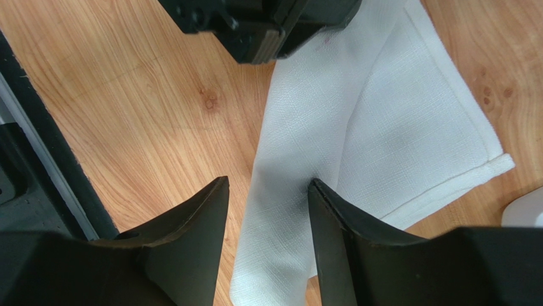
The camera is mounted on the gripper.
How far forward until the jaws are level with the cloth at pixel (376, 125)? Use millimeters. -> Close to 38 millimeters.
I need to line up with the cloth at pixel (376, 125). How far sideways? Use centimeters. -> About 6.7 centimeters to the right.
